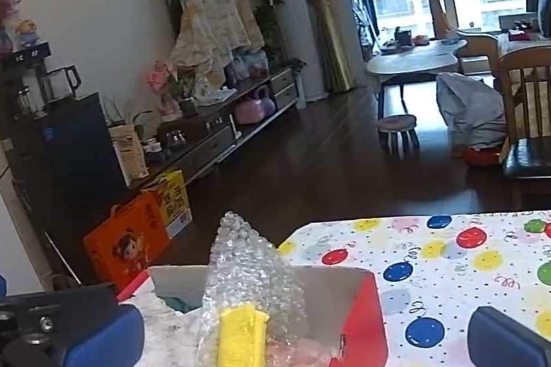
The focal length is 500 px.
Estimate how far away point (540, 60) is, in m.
1.681
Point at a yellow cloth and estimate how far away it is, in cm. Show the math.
Position in the image: (242, 325)
Opposite edges: (216, 355), (264, 357)
Apparent span = sqrt((264 - 216)**2 + (357 - 355)**2) = 48 px
Physical span ~ 4.0 cm
Distance = focal length * physical span / apparent span = 500 * 4.0 / 48 = 41.7 cm
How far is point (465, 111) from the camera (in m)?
2.525
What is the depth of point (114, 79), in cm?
288.6
